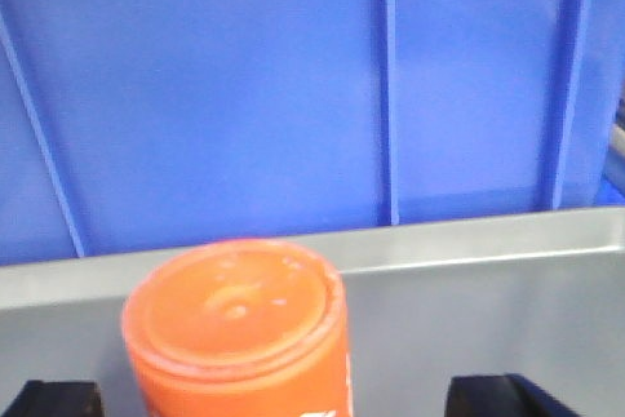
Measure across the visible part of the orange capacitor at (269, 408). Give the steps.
Physical size ≈ 4.2 cm
Edges: (149, 416), (351, 404)
Size in the image = sqrt((351 - 149)^2 + (416 - 404)^2) = 202 px
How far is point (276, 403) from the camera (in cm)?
11.6
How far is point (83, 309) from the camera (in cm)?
27.7
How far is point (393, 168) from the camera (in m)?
0.27
